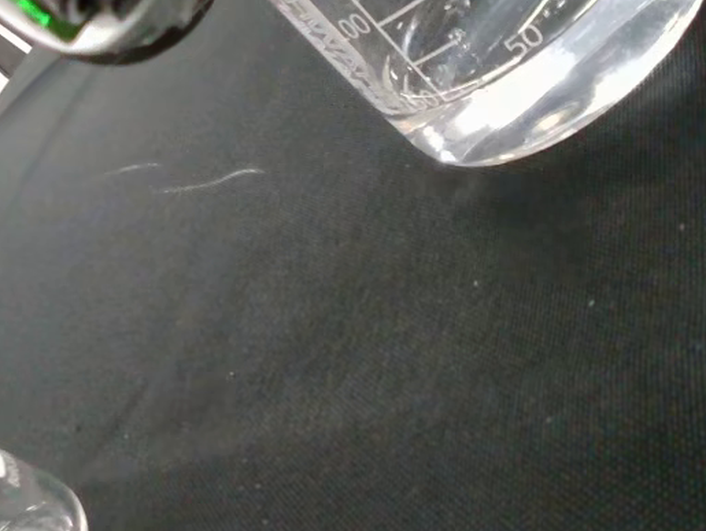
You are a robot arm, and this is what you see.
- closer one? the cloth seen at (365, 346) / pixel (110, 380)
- The cloth seen at (365, 346)
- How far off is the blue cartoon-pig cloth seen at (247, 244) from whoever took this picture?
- There isn't a blue cartoon-pig cloth in this view.
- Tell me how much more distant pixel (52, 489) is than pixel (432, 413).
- Around 0.044 m
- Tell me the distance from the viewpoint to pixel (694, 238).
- Around 0.115 m
